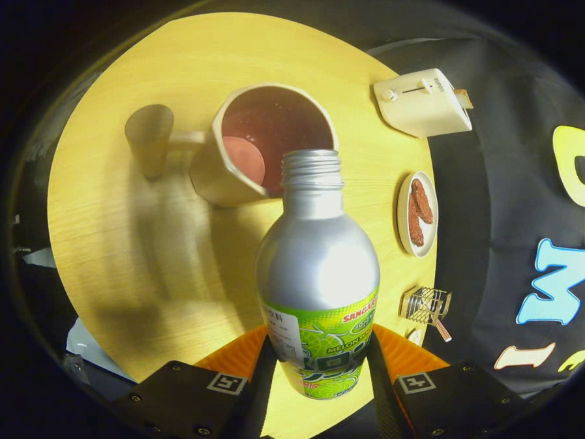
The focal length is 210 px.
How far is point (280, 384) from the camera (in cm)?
24.0
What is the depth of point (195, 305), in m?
0.187
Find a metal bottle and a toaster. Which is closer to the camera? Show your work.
Metal bottle: at (317, 272), depth ≈ 8.0 cm
Toaster: at (421, 102), depth ≈ 27.9 cm
Depths: 8.0 < 27.9
Closer: metal bottle
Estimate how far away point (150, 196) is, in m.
0.155
